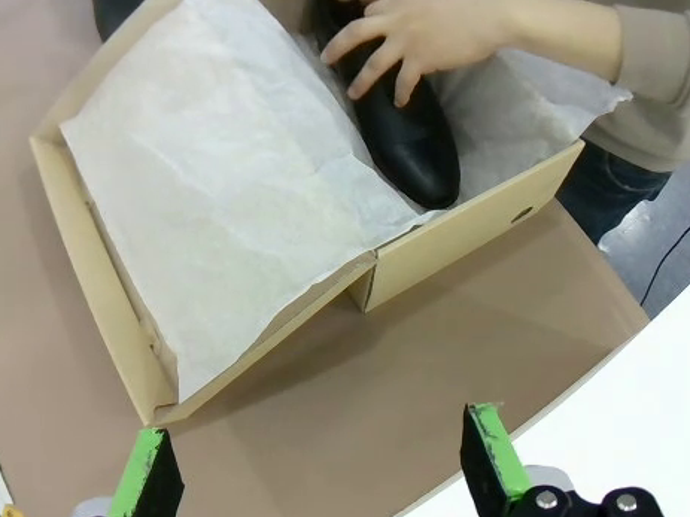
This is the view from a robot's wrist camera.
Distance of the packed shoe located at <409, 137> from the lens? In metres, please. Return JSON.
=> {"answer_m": 0.444}
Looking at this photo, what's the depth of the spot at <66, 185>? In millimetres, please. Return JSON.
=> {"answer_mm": 508}
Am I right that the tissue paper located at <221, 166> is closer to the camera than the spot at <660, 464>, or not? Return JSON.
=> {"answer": false}
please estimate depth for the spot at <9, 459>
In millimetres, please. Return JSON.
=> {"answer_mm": 417}
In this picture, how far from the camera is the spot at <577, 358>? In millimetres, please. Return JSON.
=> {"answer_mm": 428}
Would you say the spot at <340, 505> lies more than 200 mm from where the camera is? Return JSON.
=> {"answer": true}
